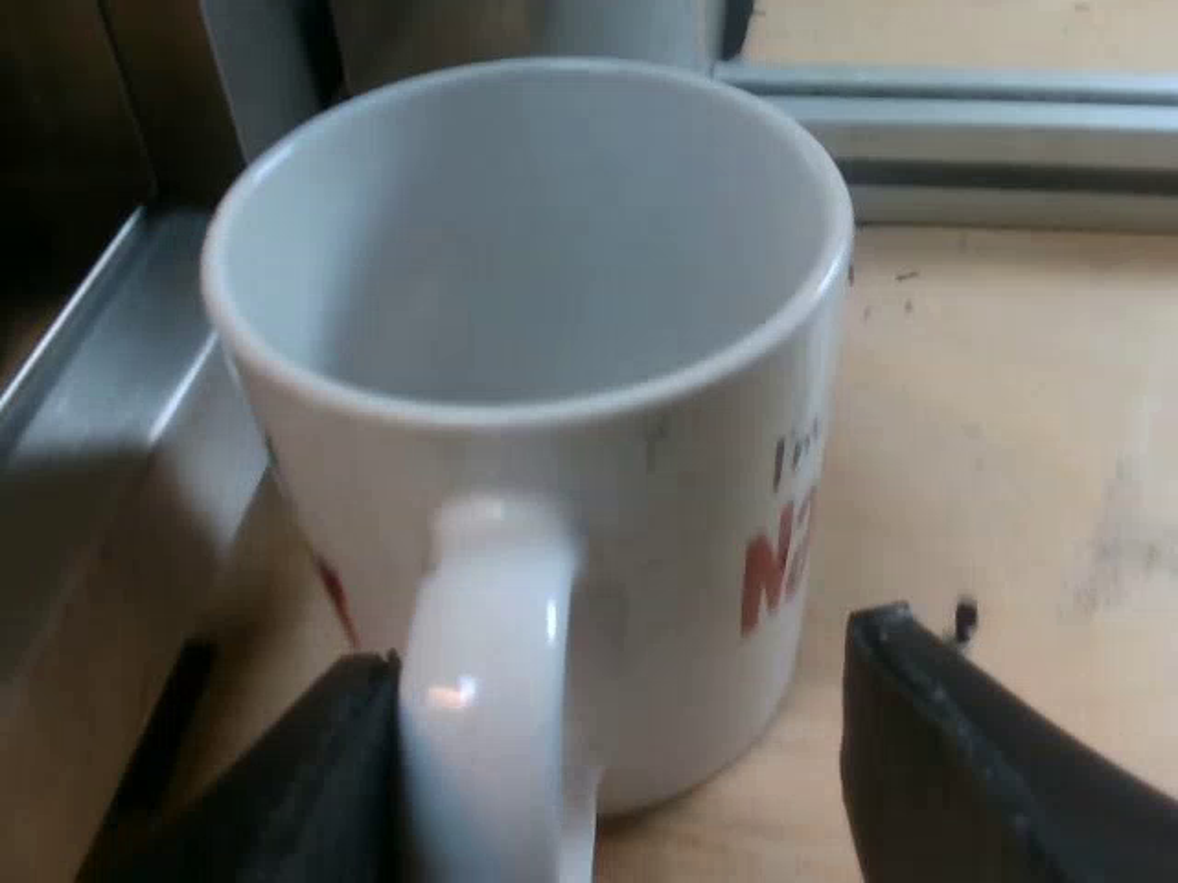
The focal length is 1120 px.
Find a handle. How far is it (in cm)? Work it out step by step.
Position in the image: (483, 681)
Opposite edges: (400, 688), (565, 688)
Span in pixels = 565 - 400 = 165 px
Actual span: about 1.7 cm
Distance = focal length * actual span / span in pixels = 1120 * 1.7 / 165 = 11.5 cm
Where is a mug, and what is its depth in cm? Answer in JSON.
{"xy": [553, 313], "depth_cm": 19.3}
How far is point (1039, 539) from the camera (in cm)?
22.2
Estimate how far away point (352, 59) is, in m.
0.240
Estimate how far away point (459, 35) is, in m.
0.233
